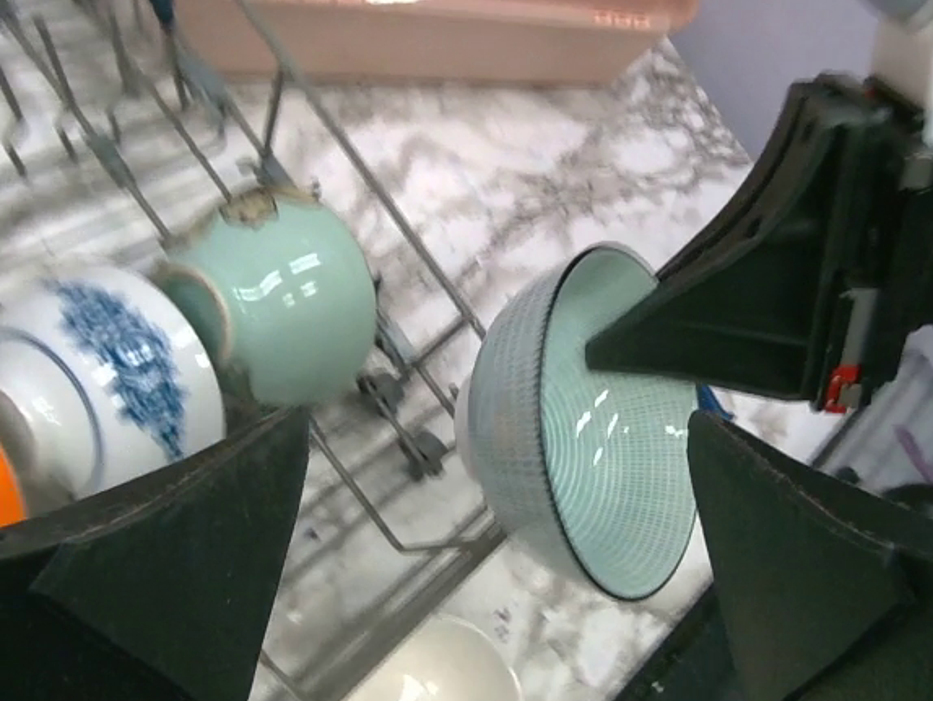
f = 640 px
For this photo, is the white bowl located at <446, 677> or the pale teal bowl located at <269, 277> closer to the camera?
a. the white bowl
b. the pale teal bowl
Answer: b.
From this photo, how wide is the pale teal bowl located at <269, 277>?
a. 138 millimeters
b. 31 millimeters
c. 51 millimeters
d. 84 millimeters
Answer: d.
